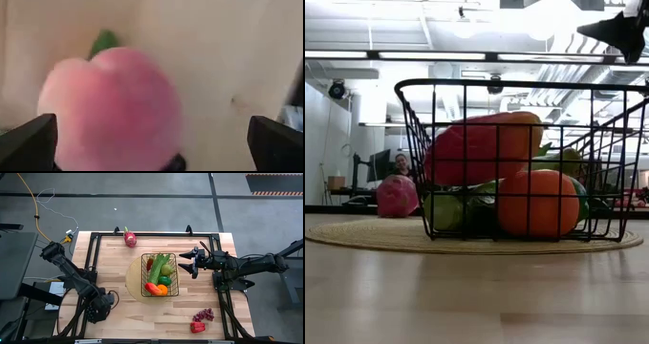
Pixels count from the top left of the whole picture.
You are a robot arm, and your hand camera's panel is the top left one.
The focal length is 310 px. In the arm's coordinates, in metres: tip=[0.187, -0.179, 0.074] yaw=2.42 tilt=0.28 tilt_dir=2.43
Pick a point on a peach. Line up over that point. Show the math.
Peach: pixel (110, 117)
Spot straight below the gripper: (116, 71)
Gap right in the image ≈ -0.007 m
Gap up in the image ≈ -0.021 m
Image right, in the arm's axes = (cos(yaw), sin(yaw)) = (cos(2.42), sin(2.42)) = (-0.751, 0.661)
Image up, in the arm's axes = (-sin(yaw), cos(yaw)) = (-0.661, -0.751)
Move = gap right × image right + gap up × image up = -0.007 × (-0.751, 0.661) + (-0.021) × (-0.661, -0.751) = (0.019, 0.011) m
Goal = tip + move = (0.187, -0.179) + (0.019, 0.011) = (0.206, -0.168) m
Distance to move = √(0.019² + 0.011²) = 0.022 m
Already lined up (within 0.02 m)? 0.022 ≥ 0.02, so no
